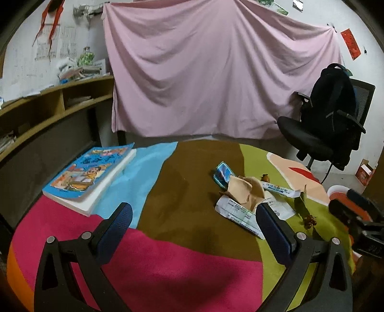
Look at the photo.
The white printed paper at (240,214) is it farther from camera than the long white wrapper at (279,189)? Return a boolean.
False

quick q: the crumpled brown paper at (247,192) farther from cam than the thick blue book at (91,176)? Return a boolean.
False

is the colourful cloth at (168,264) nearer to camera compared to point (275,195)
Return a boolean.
True

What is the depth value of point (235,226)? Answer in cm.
16.2

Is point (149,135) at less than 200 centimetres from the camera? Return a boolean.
True

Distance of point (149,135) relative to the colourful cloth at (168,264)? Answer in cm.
99.4

